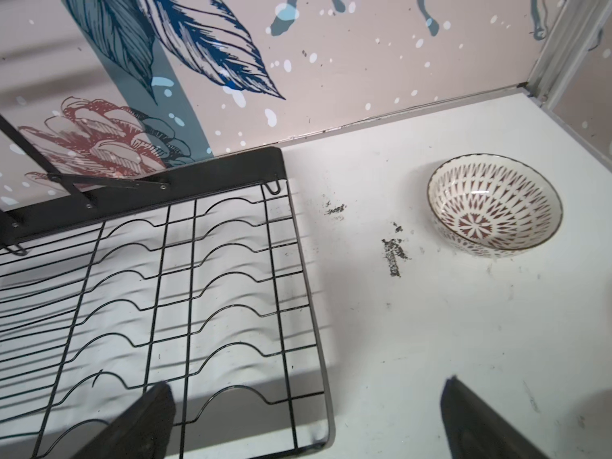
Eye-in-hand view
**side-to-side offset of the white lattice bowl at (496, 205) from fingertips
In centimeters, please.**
21.2 centimeters to the right

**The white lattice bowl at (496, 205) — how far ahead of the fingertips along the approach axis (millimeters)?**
220 millimeters

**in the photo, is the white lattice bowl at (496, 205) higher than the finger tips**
yes

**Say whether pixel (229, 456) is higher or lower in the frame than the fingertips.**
lower

